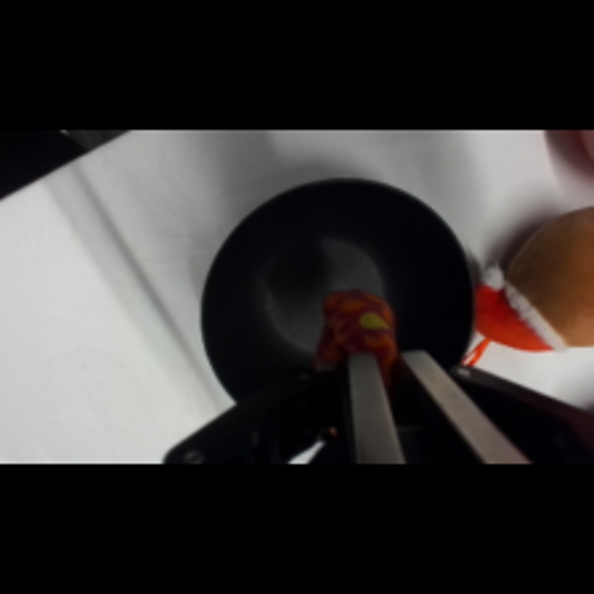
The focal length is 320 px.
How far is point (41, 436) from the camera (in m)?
0.272
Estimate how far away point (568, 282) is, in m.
0.201
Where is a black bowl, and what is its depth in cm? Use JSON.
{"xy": [266, 287], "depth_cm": 25.0}
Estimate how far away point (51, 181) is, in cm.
22.8
